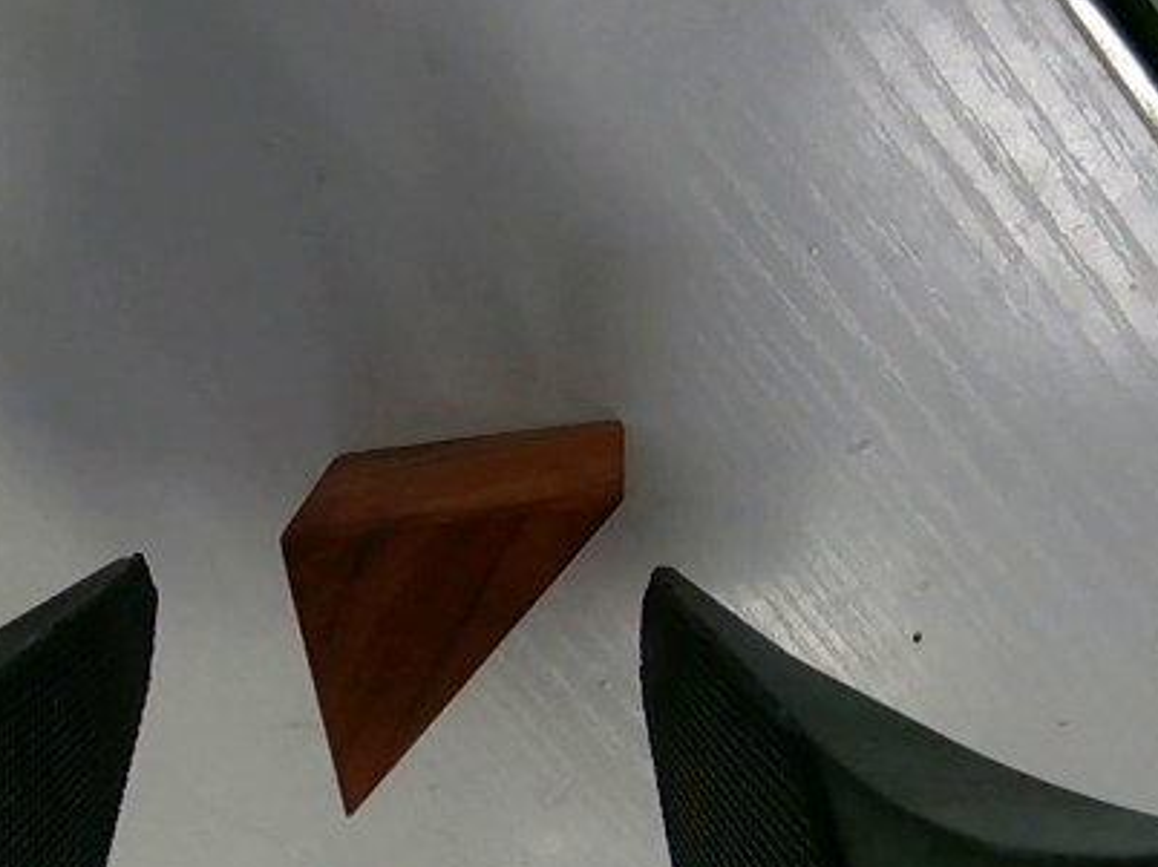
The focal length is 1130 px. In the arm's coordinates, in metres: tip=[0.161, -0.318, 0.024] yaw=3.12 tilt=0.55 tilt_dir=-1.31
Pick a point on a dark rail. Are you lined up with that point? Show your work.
Dark rail: at (1147, 15)
Going straight down, the gripper lands at: (391, 587)
Error right in the picture ~ 0.085 m
Error up in the picture ~ 0.072 m
Picture right, in the arm's axes = (cos(yaw), sin(yaw)) = (cos(3.12), sin(3.12)) = (-1.000, 0.022)
Picture up, in the arm's axes = (-sin(yaw), cos(yaw)) = (-0.022, -1.000)
Move = error right * picture right + error up * picture up = 0.085 * (-1.000, 0.022) + 0.072 * (-0.022, -1.000) = (-0.087, -0.070) m
New position = tip + move = (0.161, -0.318) + (-0.087, -0.070) = (0.074, -0.388) m
Length of the move = sqrt((-0.087)**2 + (-0.070)**2) = 0.112 m
Lined up (within 0.02 m)? 0.112 >= 0.02, so no
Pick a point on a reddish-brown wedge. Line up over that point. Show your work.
Reddish-brown wedge: at (447, 577)
Going straight down, the gripper lands at: (391, 587)
Error right in the picture ~ 0.009 m
Error up in the picture ~ 0.007 m
Picture right, in the arm's axes = (cos(yaw), sin(yaw)) = (cos(3.12), sin(3.12)) = (-1.000, 0.022)
Picture up, in the arm's axes = (-sin(yaw), cos(yaw)) = (-0.022, -1.000)
Move = error right * picture right + error up * picture up = 0.009 * (-1.000, 0.022) + 0.007 * (-0.022, -1.000) = (-0.009, -0.007) m
New position = tip + move = (0.161, -0.318) + (-0.009, -0.007) = (0.152, -0.325) m
Length of the move = sqrt((-0.009)**2 + (-0.007)**2) = 0.011 m
Lined up before moving (within 0.02 m)? 0.011 < 0.02, so yes
